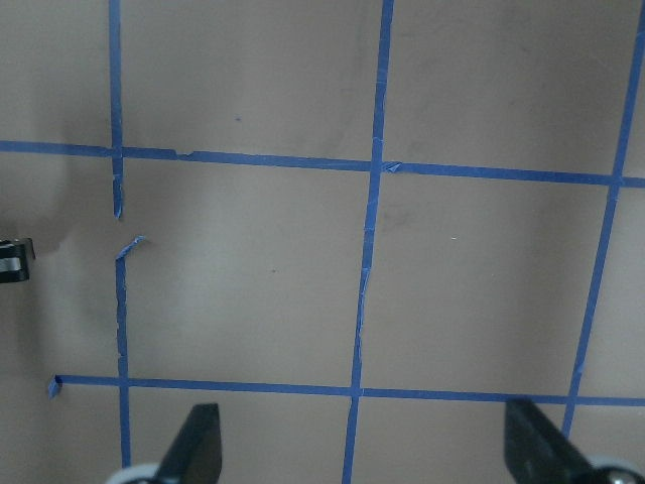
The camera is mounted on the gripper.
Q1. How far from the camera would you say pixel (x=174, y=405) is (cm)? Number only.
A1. 49.5

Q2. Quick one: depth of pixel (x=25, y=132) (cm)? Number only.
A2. 42.8

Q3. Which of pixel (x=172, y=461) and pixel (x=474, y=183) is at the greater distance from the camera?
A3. pixel (x=474, y=183)

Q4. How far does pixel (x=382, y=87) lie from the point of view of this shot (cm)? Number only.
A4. 42.7

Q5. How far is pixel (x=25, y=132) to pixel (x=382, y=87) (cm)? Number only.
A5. 33.0

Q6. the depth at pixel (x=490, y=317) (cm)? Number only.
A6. 48.1

